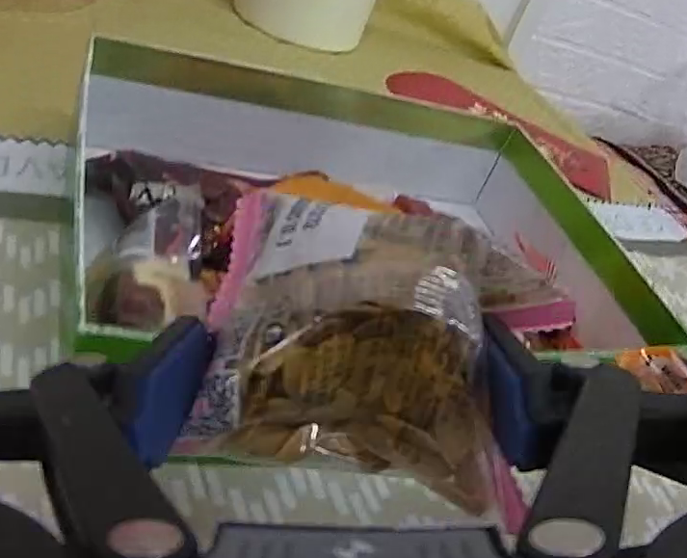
What depth would a depth sensor at the camera report for pixel (634, 75), in cm? Just the number.
97.8
How far does pixel (660, 221) lie from the point of view of this shot, in cm? Just the number.
59.9
How far away does pixel (4, 426) sit from the point where this was shot, in cm? Just the number.
9.0
What's the camera depth reading for pixel (137, 203), in cm? Just the number.
32.7
Could you estimate how far pixel (583, 213) is from the camera, in cm? Just the number.
39.5
Please tell me whether pixel (39, 28) or pixel (616, 188) is farther from the camera.
pixel (616, 188)
